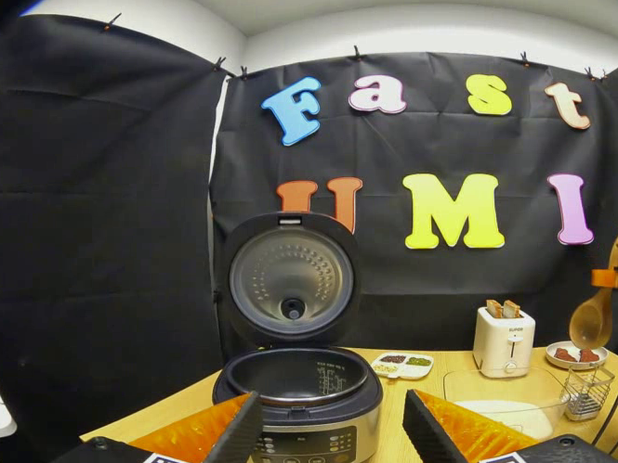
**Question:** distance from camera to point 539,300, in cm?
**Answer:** 73.7

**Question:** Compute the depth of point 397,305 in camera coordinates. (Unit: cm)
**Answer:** 89.9

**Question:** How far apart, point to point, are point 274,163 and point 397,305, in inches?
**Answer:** 29.3

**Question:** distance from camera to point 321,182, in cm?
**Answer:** 105.6

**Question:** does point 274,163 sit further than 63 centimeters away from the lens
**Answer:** Yep

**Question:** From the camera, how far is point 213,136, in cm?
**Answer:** 120.5

